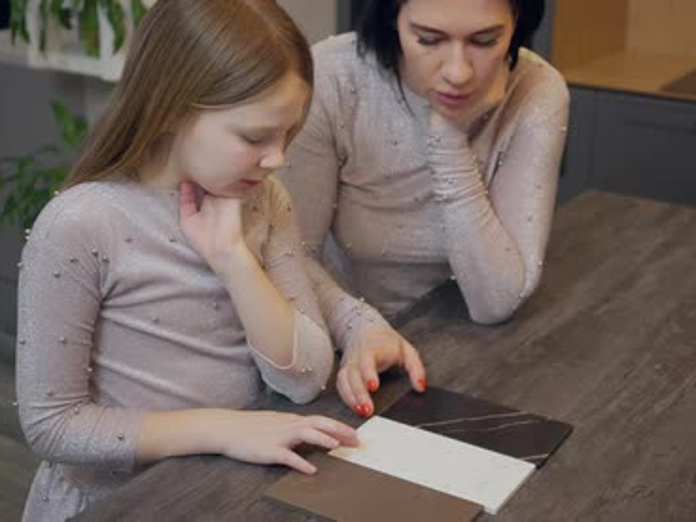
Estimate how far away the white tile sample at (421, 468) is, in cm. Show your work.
Edge pixels: (355, 431), (523, 483)
Real span ≈ 17.7 cm
Span in the image = √((523 - 355)² + (483 - 431)²) = 176 px
Focal length ≈ 1160 px
Distance = focal length · real span / span in the image = 1160 · 17.7 / 176 = 116.7 cm
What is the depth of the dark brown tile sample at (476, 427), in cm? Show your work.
Edge pixels: (397, 400), (560, 446)
Real span ≈ 18.4 cm
Span in the image = √((560 - 397)² + (446 - 400)²) = 169 px
Distance = focal length · real span / span in the image = 1160 · 18.4 / 169 = 126.3 cm
